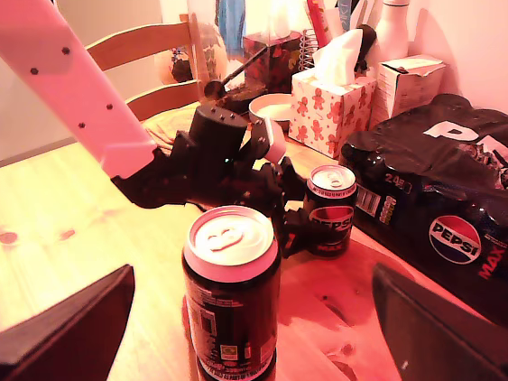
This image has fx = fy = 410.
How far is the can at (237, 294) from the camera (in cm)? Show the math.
True size ≈ 5.8 cm
Opposite edges: (187, 294), (278, 294)
Apparent size = 278 - 187 = 91 px
Depth = focal length × true size / apparent size = 410 × 5.8 / 91 = 26.1 cm
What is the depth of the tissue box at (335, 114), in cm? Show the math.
True size ≈ 13.9 cm
Opposite edges: (291, 108), (368, 120)
Apparent size = √((368 - 291)² + (120 - 108)²) = 78 px
Depth = focal length × true size / apparent size = 410 × 13.9 / 78 = 73.1 cm
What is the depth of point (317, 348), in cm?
43.9
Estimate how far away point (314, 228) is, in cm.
50.9
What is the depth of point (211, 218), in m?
0.27
